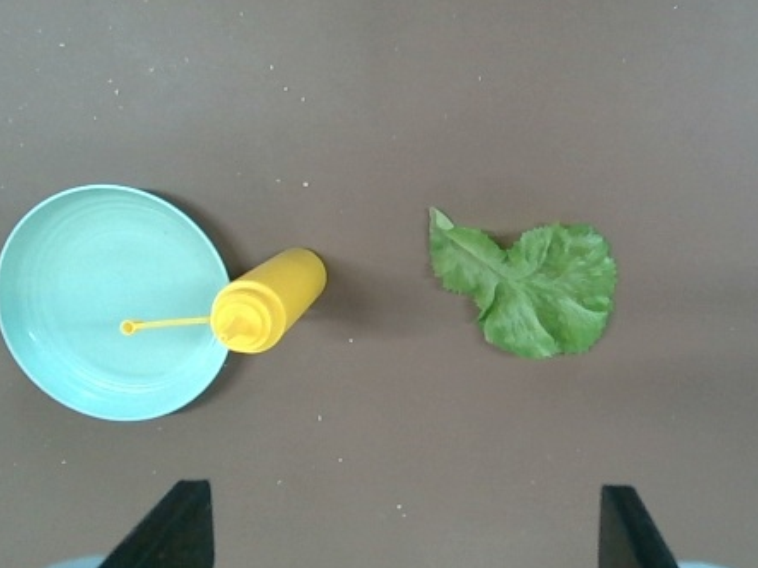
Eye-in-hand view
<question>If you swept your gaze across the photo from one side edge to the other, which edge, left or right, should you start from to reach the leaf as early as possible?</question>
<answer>right</answer>
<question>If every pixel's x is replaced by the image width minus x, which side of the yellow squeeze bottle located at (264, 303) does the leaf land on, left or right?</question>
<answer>left</answer>
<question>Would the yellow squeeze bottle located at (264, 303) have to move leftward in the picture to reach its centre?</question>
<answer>no</answer>
